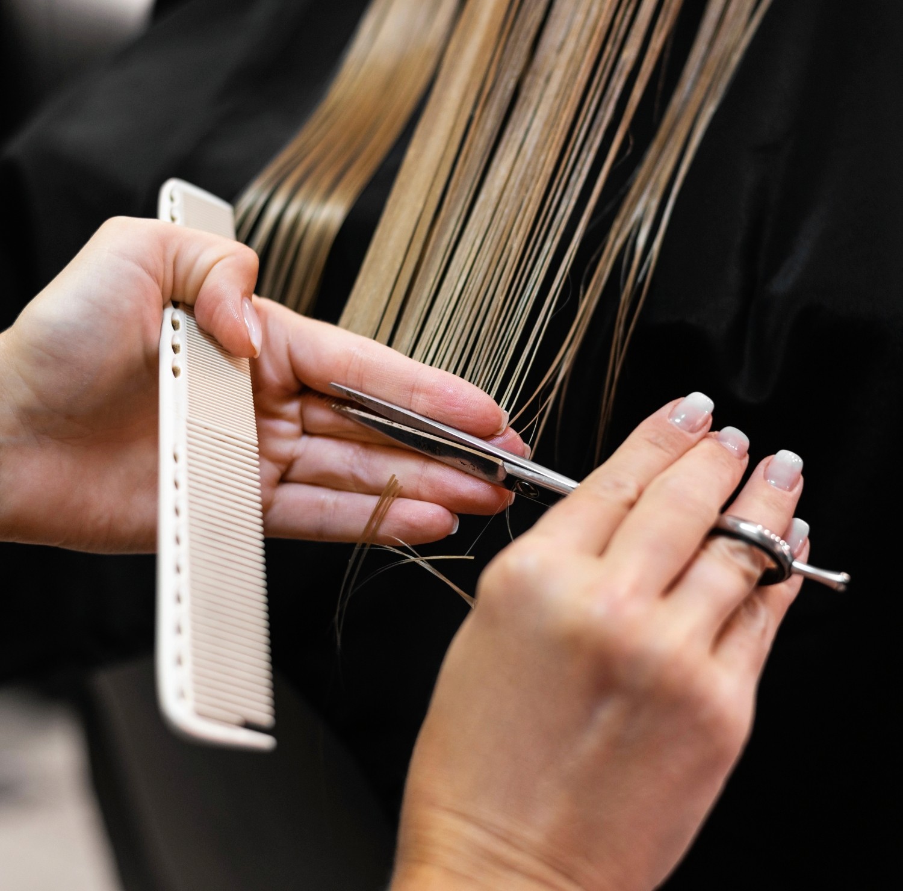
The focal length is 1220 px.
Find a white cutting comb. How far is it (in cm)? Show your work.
Pixel: (211, 522)
Edge pixels: (188, 184), (220, 744)
Size in pixels = sqrt((220 - 188)^2 + (744 - 184)^2) = 561 px
Physical size: about 16.1 cm
Depth = focal length * physical size / size in pixels = 1220 * 16.1 / 561 = 35.0 cm
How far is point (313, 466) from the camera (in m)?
0.456
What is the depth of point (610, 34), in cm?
46.7
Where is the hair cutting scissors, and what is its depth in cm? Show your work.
Pixel: (543, 477)
Edge pixels: (333, 406), (846, 582)
Size in pixels = sqrt((846 - 333)^2 + (582 - 406)^2) = 542 px
Physical size: about 17.4 cm
Depth = focal length * physical size / size in pixels = 1220 * 17.4 / 542 = 39.2 cm
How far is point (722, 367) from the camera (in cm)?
41.4
